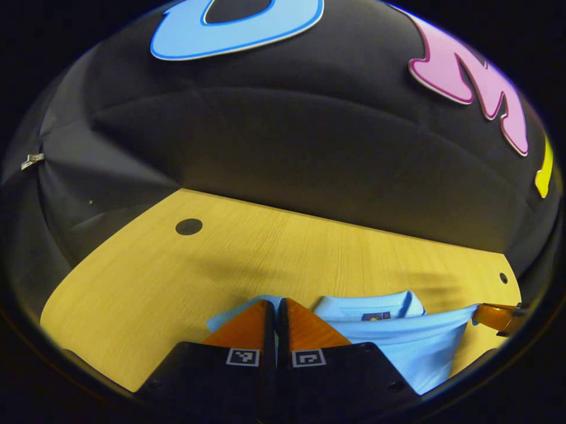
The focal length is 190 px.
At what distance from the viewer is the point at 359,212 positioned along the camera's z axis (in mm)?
338

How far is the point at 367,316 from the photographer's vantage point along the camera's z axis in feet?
0.658

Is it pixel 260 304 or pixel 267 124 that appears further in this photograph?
pixel 267 124

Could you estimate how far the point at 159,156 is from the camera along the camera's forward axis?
13.45 inches

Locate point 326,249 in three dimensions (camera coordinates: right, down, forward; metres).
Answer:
(0.076, 0.074, 0.311)

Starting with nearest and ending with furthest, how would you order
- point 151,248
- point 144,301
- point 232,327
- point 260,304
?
point 232,327 → point 260,304 → point 144,301 → point 151,248

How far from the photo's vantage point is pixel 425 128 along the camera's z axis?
182mm

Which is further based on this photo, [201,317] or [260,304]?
[201,317]

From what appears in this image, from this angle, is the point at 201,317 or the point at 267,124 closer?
the point at 201,317

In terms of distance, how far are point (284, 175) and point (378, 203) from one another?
177 millimetres

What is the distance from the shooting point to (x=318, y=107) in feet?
0.701

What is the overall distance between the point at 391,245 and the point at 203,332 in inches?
14.00

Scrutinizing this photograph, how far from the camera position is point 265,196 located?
14.80 inches

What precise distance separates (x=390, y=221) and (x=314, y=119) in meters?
0.259

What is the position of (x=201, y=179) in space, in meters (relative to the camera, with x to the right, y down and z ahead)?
(-0.177, -0.082, 0.378)

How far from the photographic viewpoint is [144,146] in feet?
1.043

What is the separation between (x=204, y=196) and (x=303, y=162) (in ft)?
0.892

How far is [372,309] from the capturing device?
209 millimetres

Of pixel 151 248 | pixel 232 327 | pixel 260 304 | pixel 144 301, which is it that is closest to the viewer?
pixel 232 327

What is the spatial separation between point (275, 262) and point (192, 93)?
0.339 m

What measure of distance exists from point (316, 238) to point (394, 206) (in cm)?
16.1

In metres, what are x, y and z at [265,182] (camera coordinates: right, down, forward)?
(-0.033, -0.062, 0.342)

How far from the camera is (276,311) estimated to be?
0.122 m
